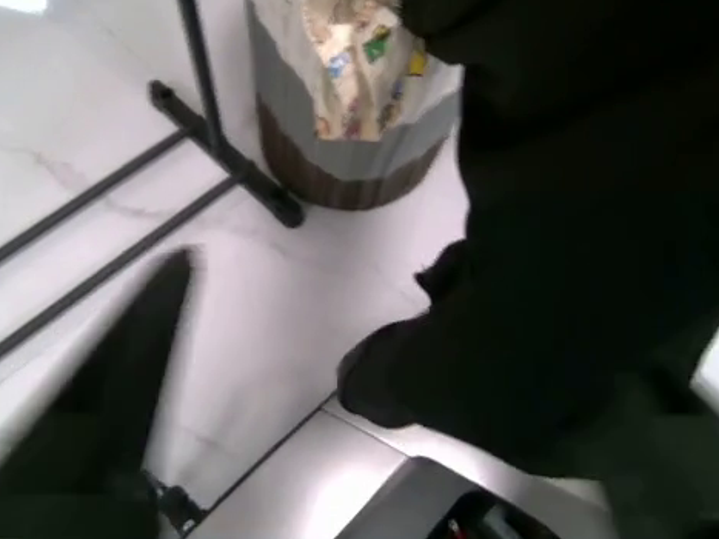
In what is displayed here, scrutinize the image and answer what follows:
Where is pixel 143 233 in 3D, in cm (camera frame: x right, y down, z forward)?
(-36.5, -6.1, 82.0)

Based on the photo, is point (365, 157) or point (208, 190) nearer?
point (365, 157)

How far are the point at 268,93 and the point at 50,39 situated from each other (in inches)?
24.57

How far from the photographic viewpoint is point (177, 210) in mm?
848

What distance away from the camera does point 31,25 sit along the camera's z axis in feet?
3.276

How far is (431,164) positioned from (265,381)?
45.9 cm

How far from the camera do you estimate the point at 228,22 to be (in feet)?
3.523

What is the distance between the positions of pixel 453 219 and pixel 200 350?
482 mm

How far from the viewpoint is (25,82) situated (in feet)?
3.059

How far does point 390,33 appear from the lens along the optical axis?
1.364ft

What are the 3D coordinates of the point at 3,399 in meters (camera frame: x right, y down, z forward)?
(-0.509, 0.187, 0.668)

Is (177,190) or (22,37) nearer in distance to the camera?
(177,190)

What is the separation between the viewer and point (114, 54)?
3.262 feet

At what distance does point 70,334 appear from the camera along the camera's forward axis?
723 mm

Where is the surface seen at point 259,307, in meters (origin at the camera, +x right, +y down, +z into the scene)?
(-0.159, 0.061, 0.786)

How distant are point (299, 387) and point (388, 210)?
348 millimetres

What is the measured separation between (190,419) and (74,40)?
0.839 m

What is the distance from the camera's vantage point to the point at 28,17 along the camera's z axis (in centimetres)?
100.6

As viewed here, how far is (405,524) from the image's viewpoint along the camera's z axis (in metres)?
0.452

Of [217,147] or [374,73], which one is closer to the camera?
[374,73]

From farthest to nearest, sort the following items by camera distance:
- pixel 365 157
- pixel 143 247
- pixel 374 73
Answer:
pixel 143 247, pixel 365 157, pixel 374 73

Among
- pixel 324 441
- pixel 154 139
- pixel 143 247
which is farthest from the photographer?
pixel 154 139

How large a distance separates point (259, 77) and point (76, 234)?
404mm
